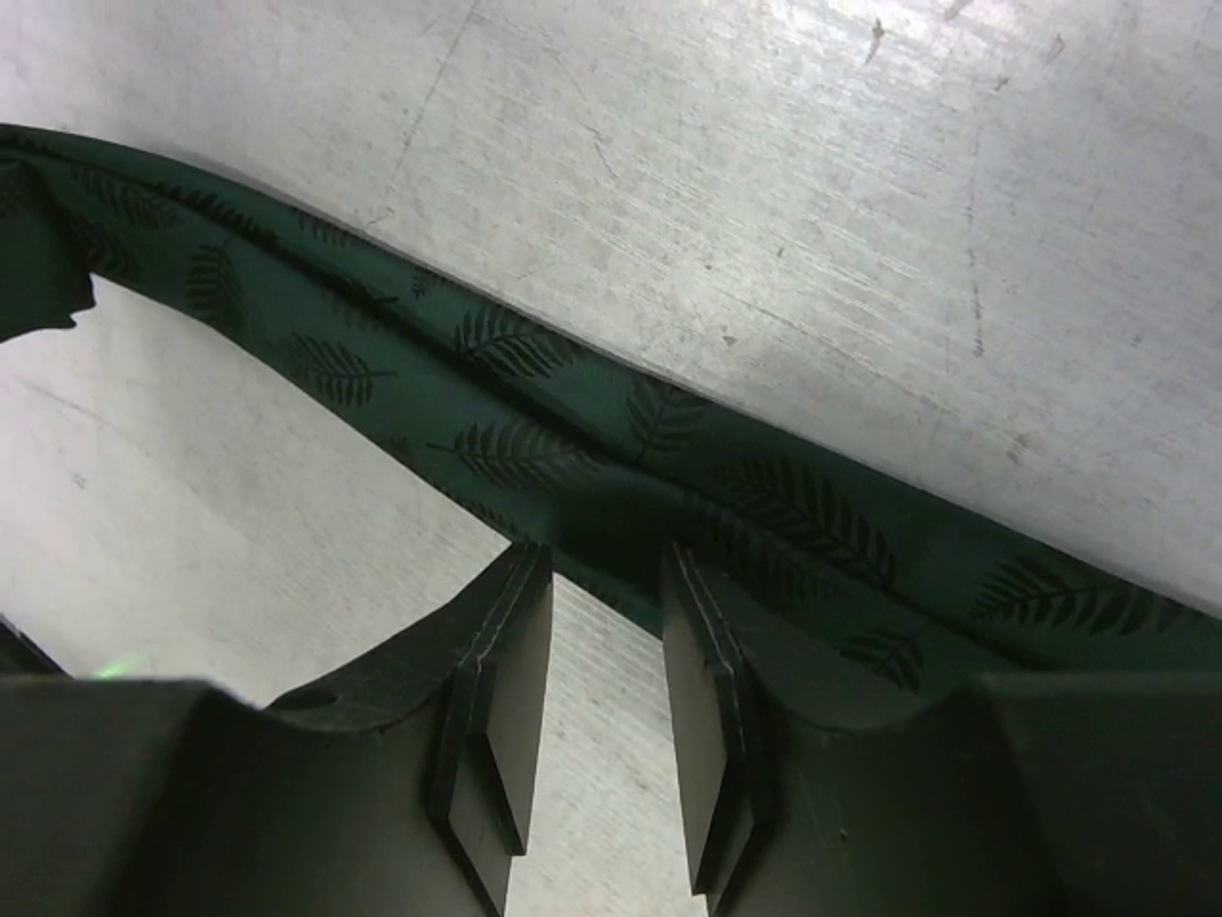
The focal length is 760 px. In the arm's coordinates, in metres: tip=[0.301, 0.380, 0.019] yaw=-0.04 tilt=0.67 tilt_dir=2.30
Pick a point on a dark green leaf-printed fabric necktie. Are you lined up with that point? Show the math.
Dark green leaf-printed fabric necktie: pixel (583, 457)
Going straight down, the gripper lands at: (605, 539)
Error right in the image ≈ -0.005 m
Error up in the image ≈ 0.017 m
Image right, in the arm's axes = (cos(yaw), sin(yaw)) = (cos(-0.04), sin(-0.04)) = (0.999, -0.040)
Image up, in the arm's axes = (-sin(yaw), cos(yaw)) = (0.040, 0.999)
Move = error right × image right + error up × image up = -0.005 × (0.999, -0.040) + 0.017 × (0.040, 0.999) = (-0.004, 0.017) m
Target = tip + move = (0.301, 0.380) + (-0.004, 0.017) = (0.297, 0.397) m
Distance to move = √((-0.004)² + 0.017²) = 0.017 m
Lined up (within 0.02 m)? 0.017 < 0.02, so yes
